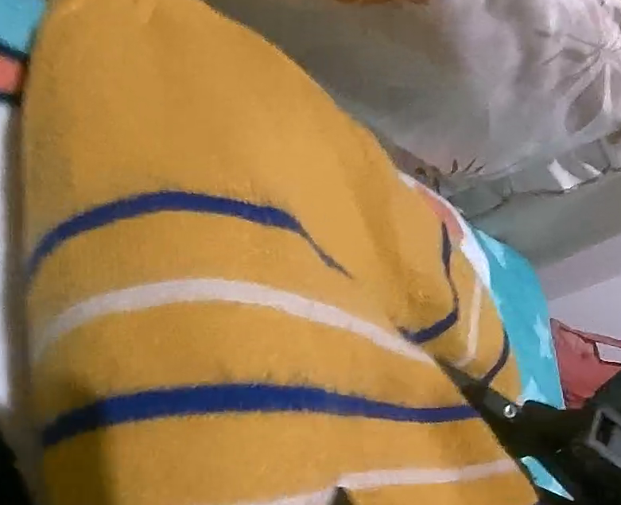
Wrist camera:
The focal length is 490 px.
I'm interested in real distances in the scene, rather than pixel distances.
### Pixel x=70, y=499 and pixel x=74, y=52: distance?
122mm

### Work out how far pixel x=490, y=351 is from pixel x=300, y=409.
143mm

### How far is pixel x=554, y=16 beyond pixel x=417, y=334 as seen from the camera?
46mm

### From the camera's point of view, how much farther is pixel x=490, y=351 than pixel x=300, y=409?
114mm

